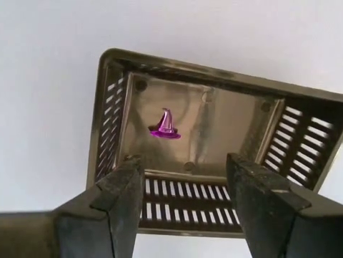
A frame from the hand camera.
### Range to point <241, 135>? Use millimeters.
Approximately 193 millimeters.

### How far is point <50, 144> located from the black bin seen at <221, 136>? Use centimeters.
Just about 13.4 centimeters.

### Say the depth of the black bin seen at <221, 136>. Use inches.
The black bin seen at <221, 136> sits about 7.5 inches away.

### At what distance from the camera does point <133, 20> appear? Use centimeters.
Roughly 15.6 centimeters from the viewpoint.

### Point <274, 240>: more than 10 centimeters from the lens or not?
nope

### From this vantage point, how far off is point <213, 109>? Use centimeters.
The camera is 18.2 centimeters from point <213, 109>.

